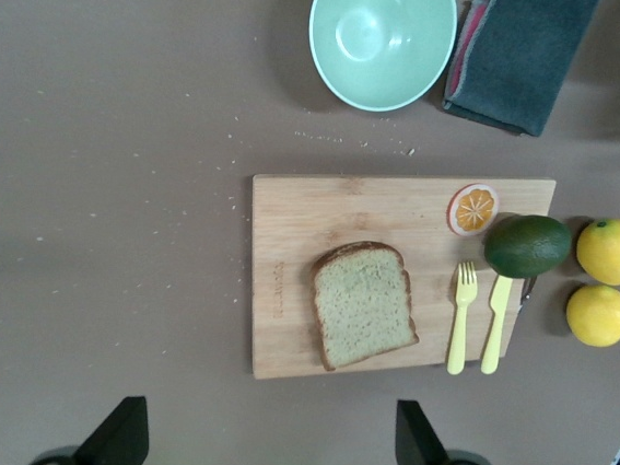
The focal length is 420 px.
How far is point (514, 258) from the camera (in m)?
0.43
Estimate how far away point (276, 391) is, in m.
0.52
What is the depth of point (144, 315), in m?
0.45
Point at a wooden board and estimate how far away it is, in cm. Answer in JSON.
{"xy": [306, 216], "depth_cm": 42.4}
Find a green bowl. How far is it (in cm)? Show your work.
Pixel: (382, 45)
Opposite edges: (312, 51), (451, 51)
Size in pixels = 451 - 312 = 139 px
True size ≈ 11.4 cm
Depth = focal length × true size / size in pixels = 420 × 11.4 / 139 = 34.4 cm
